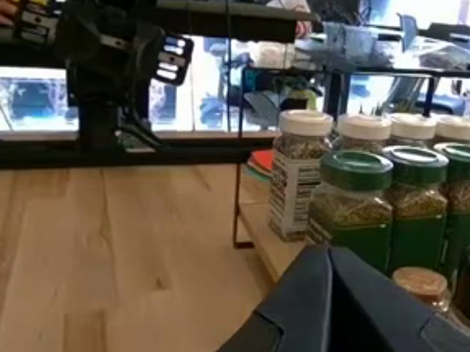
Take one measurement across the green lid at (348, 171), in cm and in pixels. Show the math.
Actual size ~ 4.2 cm
Edges: (321, 171), (390, 171)
Apparent size = 390 - 321 = 69 px
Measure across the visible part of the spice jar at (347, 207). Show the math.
Actual size ~ 5.0 cm
Edges: (312, 203), (392, 214)
Apparent size = sqrt((392 - 312)**2 + (214 - 203)**2) = 81 px
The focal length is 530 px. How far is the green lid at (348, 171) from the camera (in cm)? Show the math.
Depth = focal length * actual size / apparent size = 530 * 4.2 / 69 = 32.3 cm
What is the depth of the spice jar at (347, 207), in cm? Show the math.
Depth = focal length * actual size / apparent size = 530 * 5.0 / 81 = 32.7 cm
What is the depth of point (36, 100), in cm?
299.8
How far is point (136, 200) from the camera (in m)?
0.636
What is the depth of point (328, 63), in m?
2.630
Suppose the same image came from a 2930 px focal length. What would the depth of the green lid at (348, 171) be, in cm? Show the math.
Depth = focal length * actual size / apparent size = 2930 * 4.2 / 69 = 178.3 cm
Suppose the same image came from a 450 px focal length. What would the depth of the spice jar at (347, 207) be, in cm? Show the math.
Depth = focal length * actual size / apparent size = 450 * 5.0 / 81 = 27.8 cm
